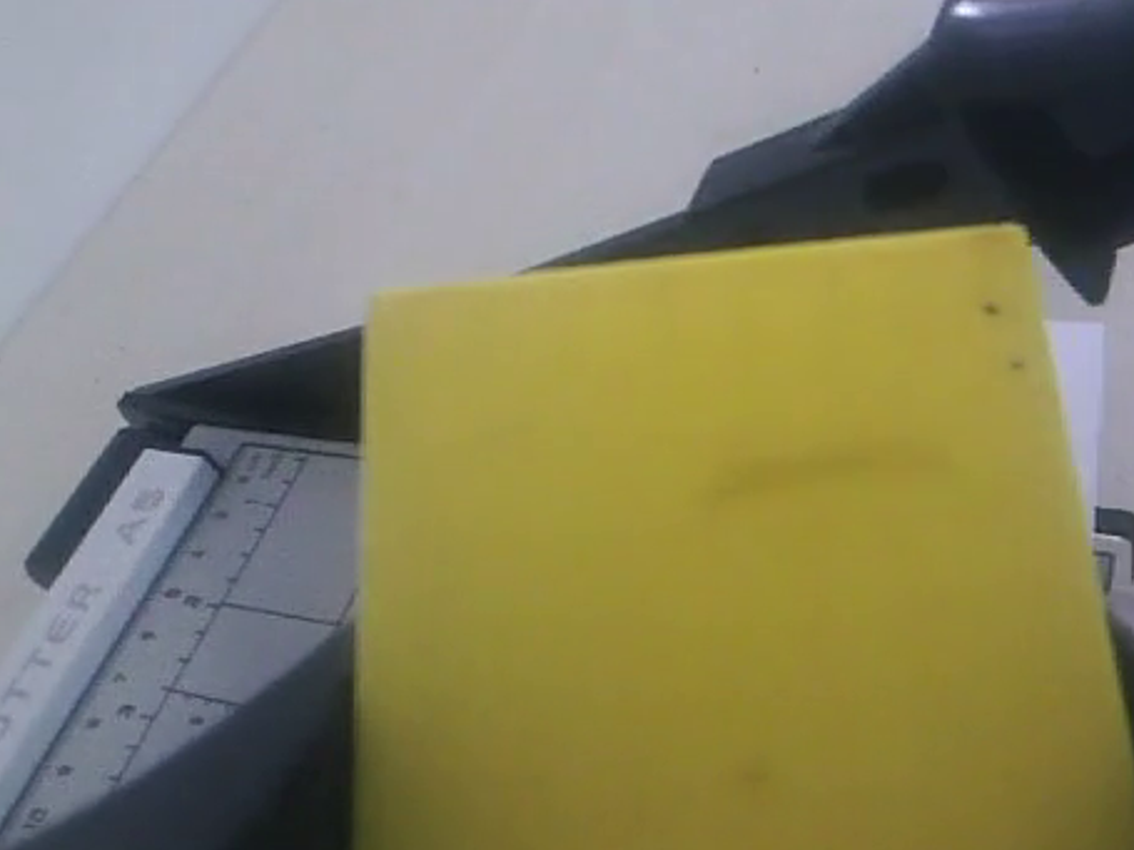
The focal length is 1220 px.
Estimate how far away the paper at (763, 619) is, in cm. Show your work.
Real span: about 6.1 cm
Edges: (360, 659), (1094, 588)
Span in the image = sqrt((1094 - 360)^2 + (659 - 588)^2) = 737 px
Depth = focal length * real span / span in the image = 1220 * 6.1 / 737 = 10.1 cm
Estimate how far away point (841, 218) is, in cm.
18.8
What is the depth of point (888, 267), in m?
0.11
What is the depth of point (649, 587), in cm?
10.3
